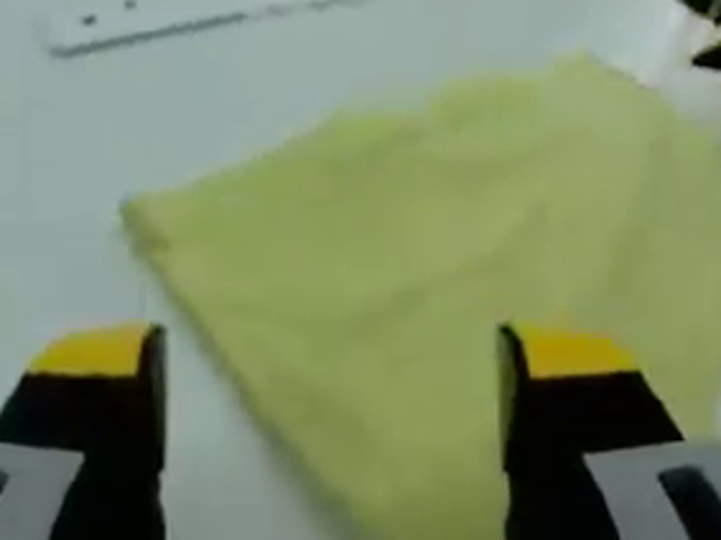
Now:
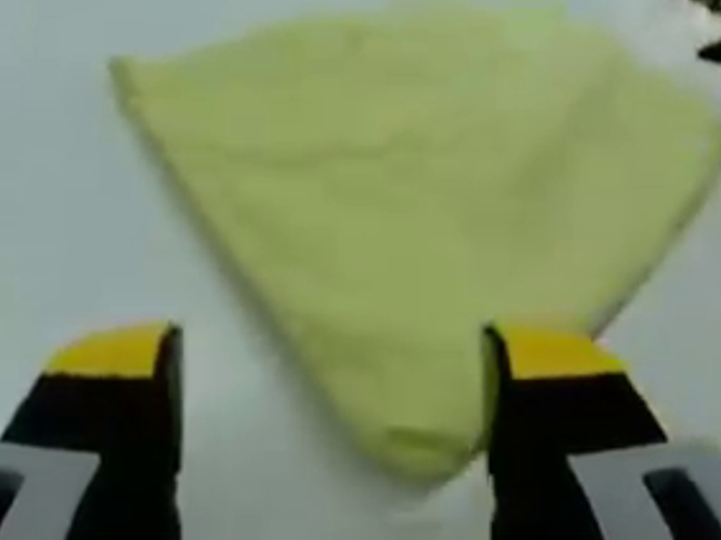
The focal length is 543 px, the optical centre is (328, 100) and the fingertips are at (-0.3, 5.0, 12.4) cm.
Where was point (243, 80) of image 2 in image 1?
[277, 211]
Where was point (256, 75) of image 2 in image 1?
[290, 202]
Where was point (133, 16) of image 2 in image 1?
[139, 117]
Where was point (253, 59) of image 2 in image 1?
[285, 181]
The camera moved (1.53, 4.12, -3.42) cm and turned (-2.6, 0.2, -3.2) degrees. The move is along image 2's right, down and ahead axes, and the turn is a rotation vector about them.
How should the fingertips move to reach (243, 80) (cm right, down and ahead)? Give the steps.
Same point in image 1: (277, 211)
Lens distortion: small
With the camera's turn undone = (277, 211) rotated by (2.6, -0.2, 3.2) degrees = (270, 183)
Disparity in y = 183 − 80 = 103 px
Pixels from centre = 183 − 100 = 83 px
Depth = (focal length × move down − pixels from centre × move ahead) / disparity = (543 × 4.12 − 83 × (-3.42)) / 103 = (2237.16 − (-283.86)) / 103 = 2521.02 / 103 = 24.5 cm
Right of the camera = (x − centre x) × depth / focal length = (243 − 328) × 24.5 / 543 = -3.8 cm
Down from the camera = (y − centre y) × depth / focal length = (80 − 100) × 24.5 / 543 = -0.9 cm
From the fingertips = (right, down, depth) − fingertips = (-3.8, -0.9, 24.5) − (-0.3, 5.0, 12.4) = (-3.5, -5.9, 12.1) cm
Between the fingers? no
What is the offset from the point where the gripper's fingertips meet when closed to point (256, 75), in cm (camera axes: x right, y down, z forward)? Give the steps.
Same point in image 1: (290, 202)
Lens distortion: small
With the camera's turn undone = (290, 202) rotated by (2.6, -0.2, 3.2) degrees = (283, 174)
Disparity in y = 174 − 75 = 99 px
Pixels from centre = 174 − 100 = 74 px
Depth = (focal length × move down − pixels from centre × move ahead) / disparity = (543 × 4.12 − 74 × (-3.42)) / 99 = (2237.16 − (-253.08)) / 99 = 2490.24 / 99 = 25.2 cm
Right of the camera = (x − centre x) × depth / focal length = (256 − 328) × 25.2 / 543 = -3.3 cm
Down from the camera = (y − centre y) × depth / focal length = (75 − 100) × 25.2 / 543 = -1.2 cm
From the fingertips = (right, down, depth) − fingertips = (-3.3, -1.2, 25.2) − (-0.3, 5.0, 12.4) = (-3.0, -6.2, 12.8) cm
Between the fingers? no
